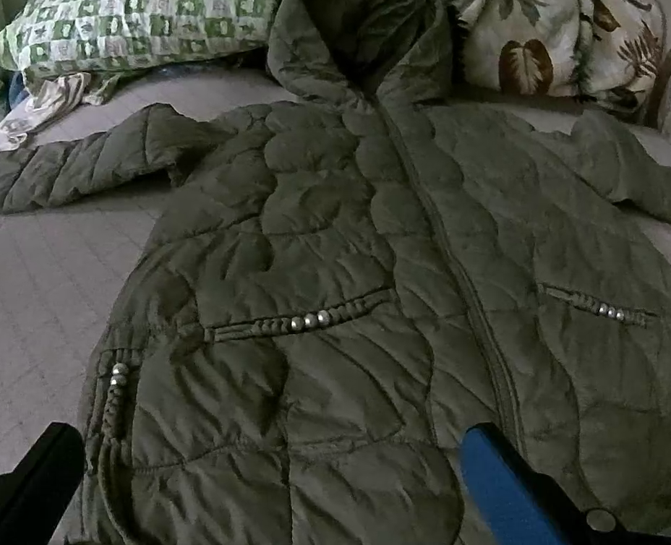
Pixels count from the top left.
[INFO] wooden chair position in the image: Not in the image
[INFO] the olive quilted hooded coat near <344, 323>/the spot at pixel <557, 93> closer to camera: The olive quilted hooded coat near <344, 323>
